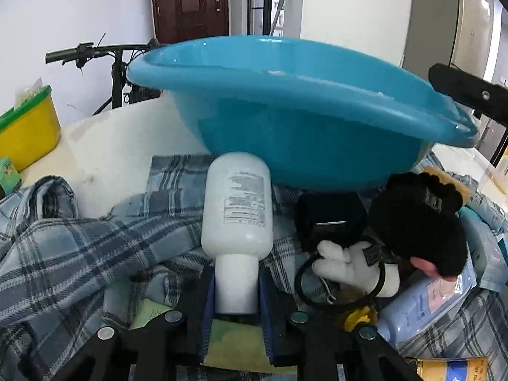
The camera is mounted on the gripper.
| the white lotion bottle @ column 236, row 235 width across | 3.6 cm. |
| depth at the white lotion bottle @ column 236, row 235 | 10.7 cm. |
